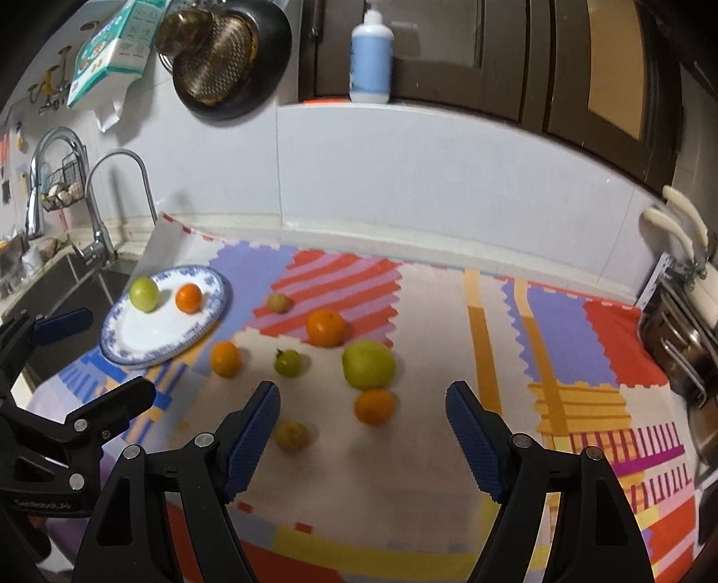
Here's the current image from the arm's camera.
**Before the grasp: does the big yellow-green fruit at (367, 361) fit within a 11 cm grip aperture? Return JSON.**
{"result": true}

**Looking at the small orange at (325, 324), how wide is it? [centimetres] Round it. Return JSON.**
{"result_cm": 4}

**Can you estimate how far the small orange at (325, 324) is from the blue-rimmed white plate at (135, 339)? [centimetres] Round it. Return JSON.**
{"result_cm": 27}

**Farther one, the big yellow-green fruit at (367, 361) or the small orange at (325, 324)? Return JSON.**
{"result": "small orange"}

